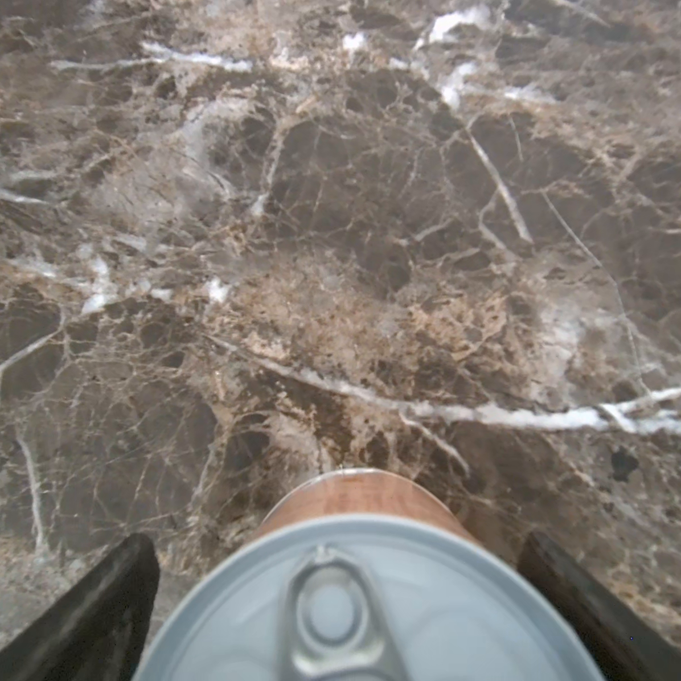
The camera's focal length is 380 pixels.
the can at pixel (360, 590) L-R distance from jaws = 5 mm to the right
